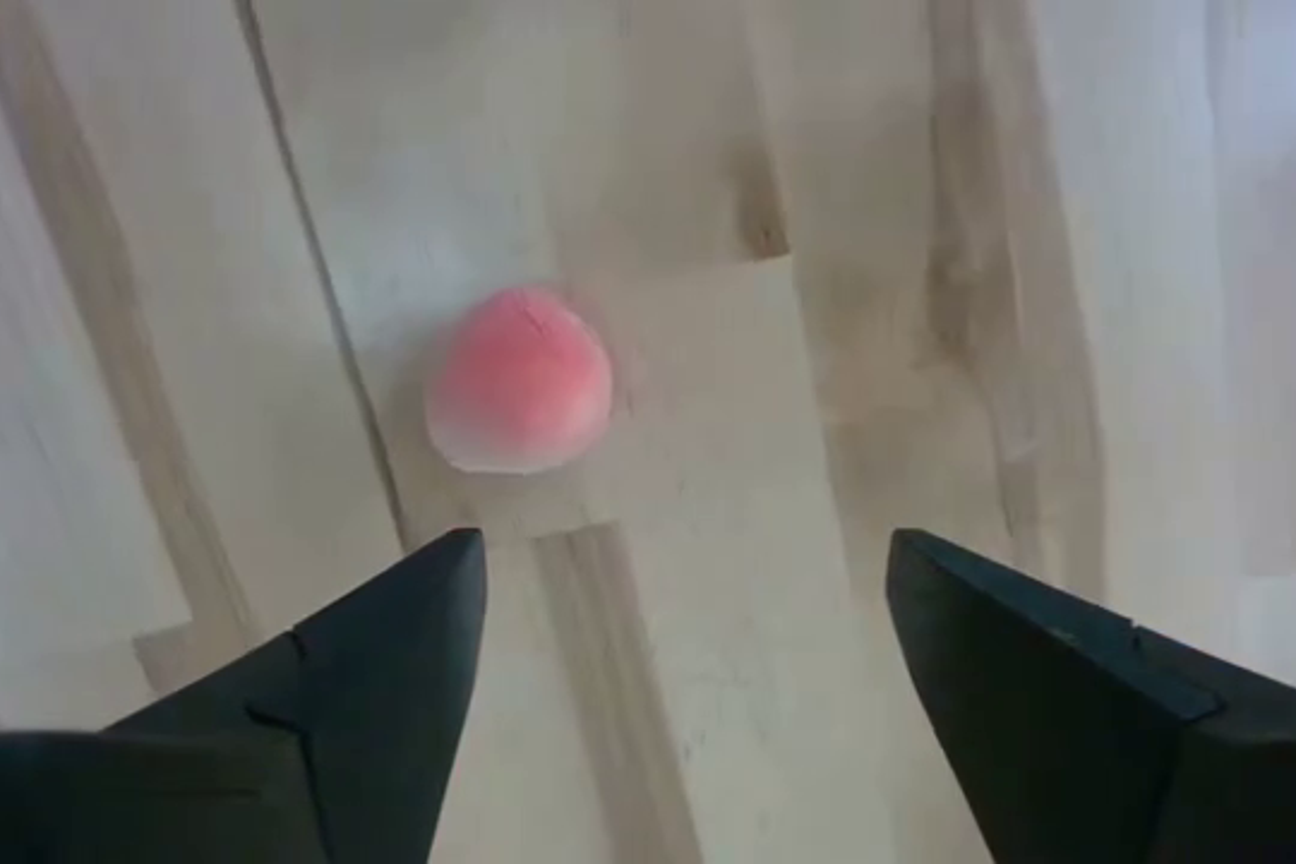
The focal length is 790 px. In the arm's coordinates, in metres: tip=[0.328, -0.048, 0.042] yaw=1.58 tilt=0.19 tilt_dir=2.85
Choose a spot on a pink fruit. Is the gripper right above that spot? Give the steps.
Pink fruit: pixel (519, 380)
Going straight down, the gripper lands at: (672, 481)
Gap right in the image ~ -0.030 m
Gap up in the image ~ 0.022 m
Image right, in the arm's axes = (cos(yaw), sin(yaw)) = (cos(1.58), sin(1.58)) = (-0.009, 1.000)
Image up, in the arm's axes = (-sin(yaw), cos(yaw)) = (-1.000, -0.009)
Move = gap right * image right + gap up * image up = -0.030 * (-0.009, 1.000) + 0.022 * (-1.000, -0.009) = (-0.022, -0.030) m
New position = tip + move = (0.328, -0.048) + (-0.022, -0.030) = (0.306, -0.078) m
Length of the move = sqrt((-0.022)**2 + (-0.030)**2) = 0.037 m
Lined up (within 0.02 m)? 0.037 >= 0.02, so no
